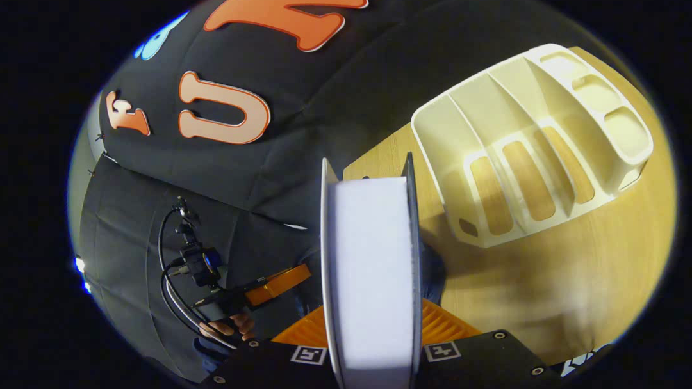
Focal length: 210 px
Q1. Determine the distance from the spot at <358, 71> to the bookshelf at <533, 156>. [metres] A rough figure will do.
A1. 0.44 metres.

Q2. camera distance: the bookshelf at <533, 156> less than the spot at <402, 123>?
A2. Yes.

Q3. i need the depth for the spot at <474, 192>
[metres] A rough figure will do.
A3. 0.36 metres.

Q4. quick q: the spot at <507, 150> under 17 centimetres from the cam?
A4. No.

